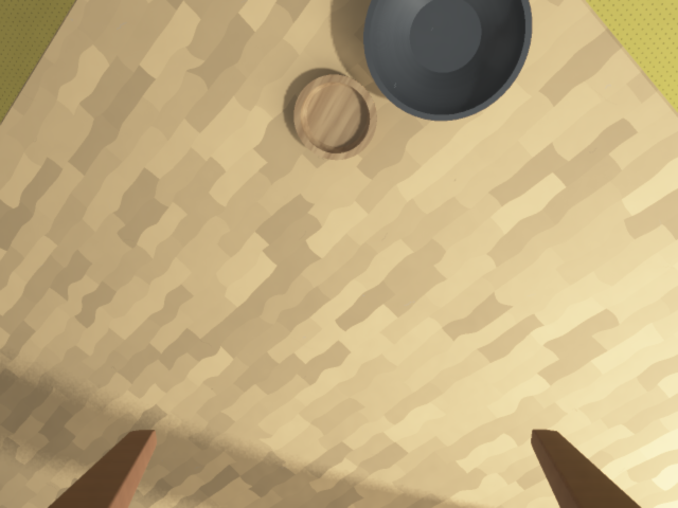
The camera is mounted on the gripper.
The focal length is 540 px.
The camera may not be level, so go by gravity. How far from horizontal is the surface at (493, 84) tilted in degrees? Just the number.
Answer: 50
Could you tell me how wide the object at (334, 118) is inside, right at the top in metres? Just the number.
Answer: 0.049
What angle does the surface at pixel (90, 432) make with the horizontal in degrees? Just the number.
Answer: 0
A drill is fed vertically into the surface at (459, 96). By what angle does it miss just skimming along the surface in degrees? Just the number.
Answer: 46
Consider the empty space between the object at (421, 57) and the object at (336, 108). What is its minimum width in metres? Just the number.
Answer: 0.017
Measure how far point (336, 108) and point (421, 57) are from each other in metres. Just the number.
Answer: 0.067
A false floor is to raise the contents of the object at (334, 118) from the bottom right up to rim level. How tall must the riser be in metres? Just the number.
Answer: 0.008
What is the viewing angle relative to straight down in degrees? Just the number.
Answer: 26
